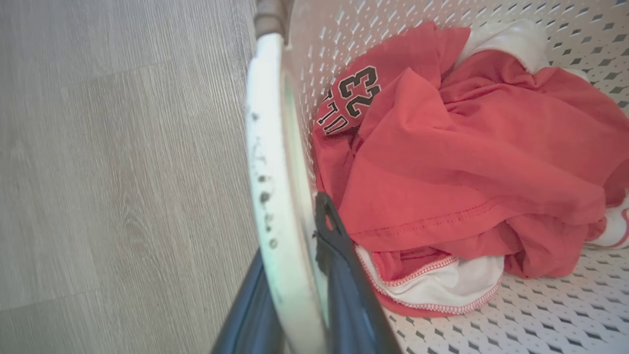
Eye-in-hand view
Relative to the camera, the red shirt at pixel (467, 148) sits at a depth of 0.132 m.
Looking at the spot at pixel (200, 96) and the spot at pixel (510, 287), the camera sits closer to the spot at pixel (510, 287).
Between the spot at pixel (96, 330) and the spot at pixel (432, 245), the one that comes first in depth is the spot at pixel (432, 245).
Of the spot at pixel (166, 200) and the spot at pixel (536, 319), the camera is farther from the spot at pixel (166, 200).
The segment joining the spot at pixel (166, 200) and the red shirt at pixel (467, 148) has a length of 0.379 m.
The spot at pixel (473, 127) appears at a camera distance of 0.151 m.
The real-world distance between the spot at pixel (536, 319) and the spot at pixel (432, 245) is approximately 0.084 m.
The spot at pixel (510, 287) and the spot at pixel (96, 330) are 0.527 m apart.
